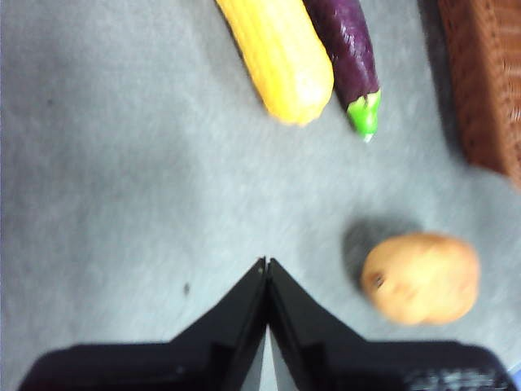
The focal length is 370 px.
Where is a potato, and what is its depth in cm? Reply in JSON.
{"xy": [421, 277], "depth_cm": 21.8}
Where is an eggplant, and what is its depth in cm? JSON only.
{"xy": [346, 49], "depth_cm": 24.3}
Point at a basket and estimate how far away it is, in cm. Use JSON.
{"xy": [484, 81], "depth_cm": 30.7}
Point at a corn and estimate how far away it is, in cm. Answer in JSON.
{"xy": [277, 57], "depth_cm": 20.8}
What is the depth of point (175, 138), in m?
0.202
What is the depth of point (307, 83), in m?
0.211
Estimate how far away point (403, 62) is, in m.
0.314
